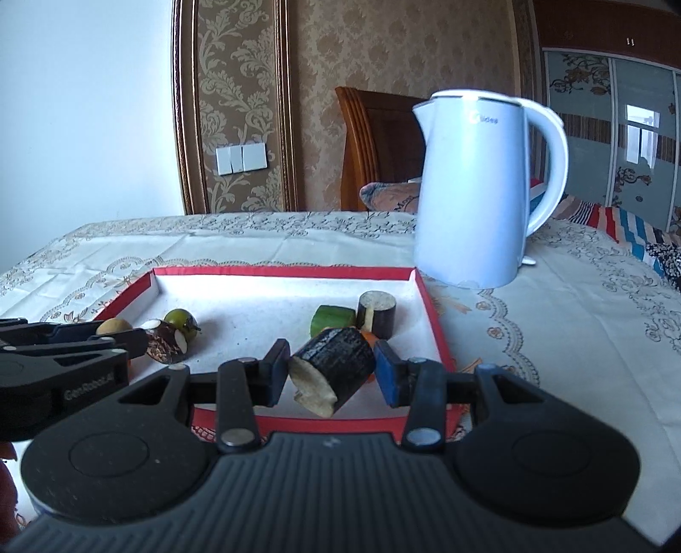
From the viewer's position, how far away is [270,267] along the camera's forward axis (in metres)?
0.352

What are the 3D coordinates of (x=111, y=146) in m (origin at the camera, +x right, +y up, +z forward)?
(-0.723, 0.404, 0.812)

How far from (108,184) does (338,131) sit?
927 millimetres

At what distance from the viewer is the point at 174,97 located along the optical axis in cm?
80.2

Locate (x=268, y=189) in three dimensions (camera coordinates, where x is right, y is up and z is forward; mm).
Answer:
(-220, 288, 1111)

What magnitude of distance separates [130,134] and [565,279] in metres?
1.180

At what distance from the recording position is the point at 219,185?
100.2 cm

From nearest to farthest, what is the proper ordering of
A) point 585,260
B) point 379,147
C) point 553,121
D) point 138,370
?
1. point 138,370
2. point 553,121
3. point 585,260
4. point 379,147

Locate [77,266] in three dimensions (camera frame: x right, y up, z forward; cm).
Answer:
(-48.1, 0.4, 46.5)

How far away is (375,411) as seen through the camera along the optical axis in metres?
0.208

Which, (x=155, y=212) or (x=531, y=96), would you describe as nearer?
(x=155, y=212)

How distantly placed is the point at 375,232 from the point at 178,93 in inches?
30.69

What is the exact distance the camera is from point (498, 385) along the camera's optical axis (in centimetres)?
7.6

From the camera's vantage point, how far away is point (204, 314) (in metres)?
0.328

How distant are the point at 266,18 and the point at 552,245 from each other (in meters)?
1.130

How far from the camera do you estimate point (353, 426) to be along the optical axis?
16.8cm

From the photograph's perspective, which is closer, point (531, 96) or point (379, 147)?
point (379, 147)

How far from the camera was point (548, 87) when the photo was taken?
7.996ft

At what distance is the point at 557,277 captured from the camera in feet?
1.207

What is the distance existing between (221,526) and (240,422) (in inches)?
1.15

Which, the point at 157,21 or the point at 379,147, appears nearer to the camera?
the point at 157,21

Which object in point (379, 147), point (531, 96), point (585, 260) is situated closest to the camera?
point (585, 260)

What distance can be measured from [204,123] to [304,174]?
460 mm
